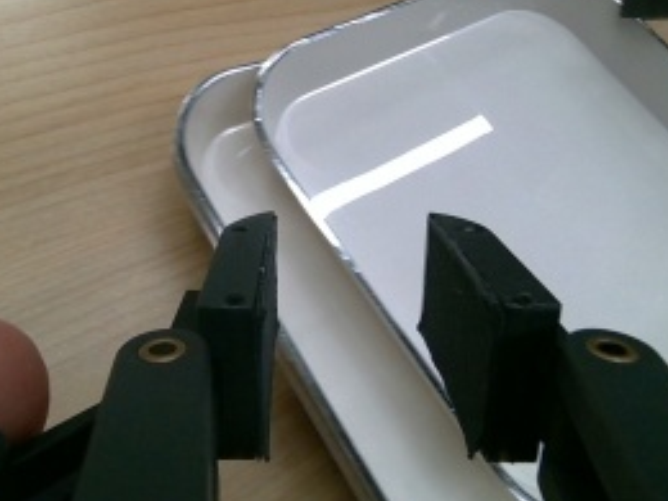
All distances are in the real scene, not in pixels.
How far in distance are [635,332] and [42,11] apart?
223 mm

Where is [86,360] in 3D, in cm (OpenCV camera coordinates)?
(-5.9, 2.6, 13.1)

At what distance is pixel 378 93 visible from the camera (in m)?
0.20

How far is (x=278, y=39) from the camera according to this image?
20.7 centimetres

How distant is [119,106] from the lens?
0.17m

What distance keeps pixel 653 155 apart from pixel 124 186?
0.20m

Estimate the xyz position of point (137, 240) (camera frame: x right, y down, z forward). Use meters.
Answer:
(-0.054, -0.003, 0.150)

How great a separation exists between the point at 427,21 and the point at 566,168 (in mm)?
76

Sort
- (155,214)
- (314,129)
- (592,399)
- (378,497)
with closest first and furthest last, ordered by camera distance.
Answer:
(592,399) → (378,497) → (155,214) → (314,129)

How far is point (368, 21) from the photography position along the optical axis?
187 millimetres

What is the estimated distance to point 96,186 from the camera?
0.501 ft

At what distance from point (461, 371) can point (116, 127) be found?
0.420ft

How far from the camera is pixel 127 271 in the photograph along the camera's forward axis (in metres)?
0.14

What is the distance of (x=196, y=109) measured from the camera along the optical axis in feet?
0.49

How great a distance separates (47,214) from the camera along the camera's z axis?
0.471 feet

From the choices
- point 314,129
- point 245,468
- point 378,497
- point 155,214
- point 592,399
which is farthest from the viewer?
point 314,129

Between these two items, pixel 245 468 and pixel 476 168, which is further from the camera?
pixel 476 168

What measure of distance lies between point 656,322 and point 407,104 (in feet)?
0.37

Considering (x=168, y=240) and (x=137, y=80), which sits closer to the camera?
(x=168, y=240)

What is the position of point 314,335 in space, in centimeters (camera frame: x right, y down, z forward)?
(-0.5, 2.3, 15.2)

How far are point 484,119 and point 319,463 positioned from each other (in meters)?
0.14

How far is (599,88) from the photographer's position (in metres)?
0.23

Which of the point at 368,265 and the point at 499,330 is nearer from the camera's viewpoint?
the point at 499,330
